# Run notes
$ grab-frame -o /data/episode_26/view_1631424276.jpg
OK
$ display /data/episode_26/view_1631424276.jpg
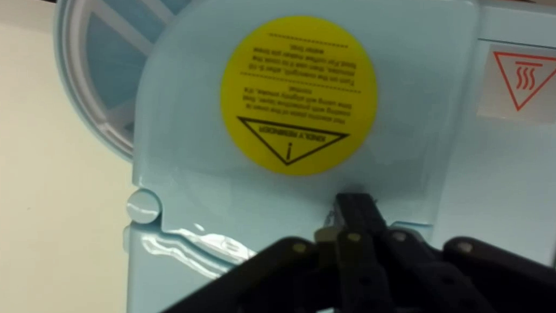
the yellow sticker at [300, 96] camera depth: 16.3cm.
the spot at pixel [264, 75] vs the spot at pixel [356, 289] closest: The spot at pixel [356, 289].
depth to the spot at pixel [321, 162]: 16.8cm.
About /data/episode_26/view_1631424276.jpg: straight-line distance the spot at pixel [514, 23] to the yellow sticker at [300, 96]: 9.3cm.
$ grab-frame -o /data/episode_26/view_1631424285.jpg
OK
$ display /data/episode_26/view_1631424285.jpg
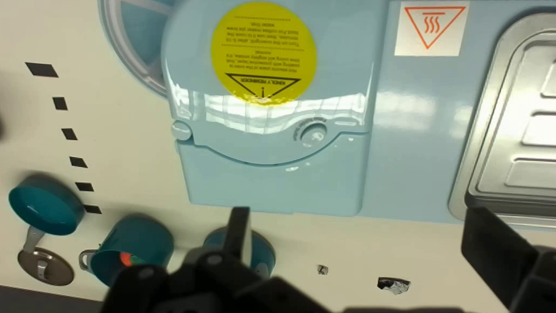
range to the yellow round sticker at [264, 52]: 23.7cm.
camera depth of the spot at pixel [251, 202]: 31.2cm.
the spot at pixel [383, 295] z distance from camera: 64.6cm.
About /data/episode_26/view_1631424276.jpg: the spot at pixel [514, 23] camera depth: 16.3cm.
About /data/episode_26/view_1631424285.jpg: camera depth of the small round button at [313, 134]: 26.2cm.
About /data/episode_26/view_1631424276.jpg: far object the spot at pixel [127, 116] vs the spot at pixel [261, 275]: The spot at pixel [127, 116].
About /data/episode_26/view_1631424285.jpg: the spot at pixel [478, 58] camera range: 22.6cm.
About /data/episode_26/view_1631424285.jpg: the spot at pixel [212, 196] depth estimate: 31.6cm.
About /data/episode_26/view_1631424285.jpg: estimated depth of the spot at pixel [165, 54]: 25.0cm.
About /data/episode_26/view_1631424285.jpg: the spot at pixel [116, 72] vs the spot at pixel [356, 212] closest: The spot at pixel [356, 212].
